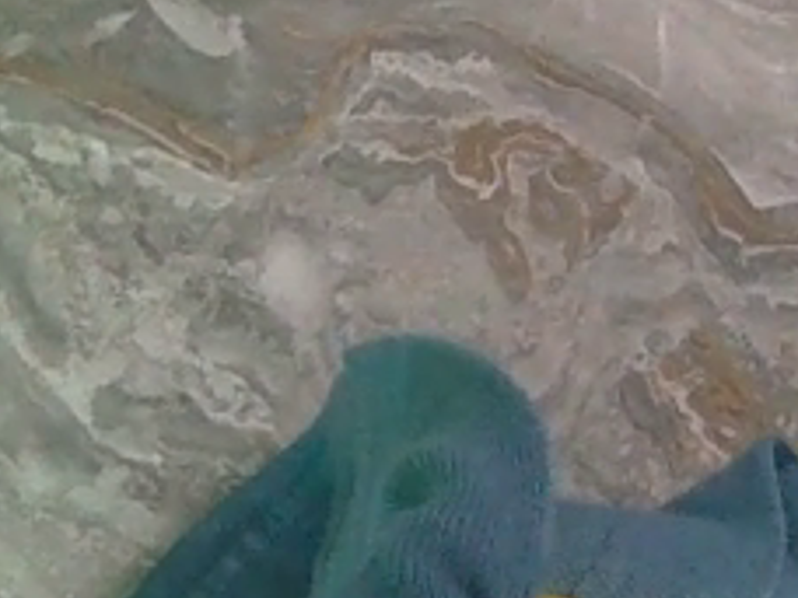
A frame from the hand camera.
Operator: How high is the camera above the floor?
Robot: It's 30.1cm up.
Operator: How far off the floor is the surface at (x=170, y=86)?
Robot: Its height is 0.0cm.
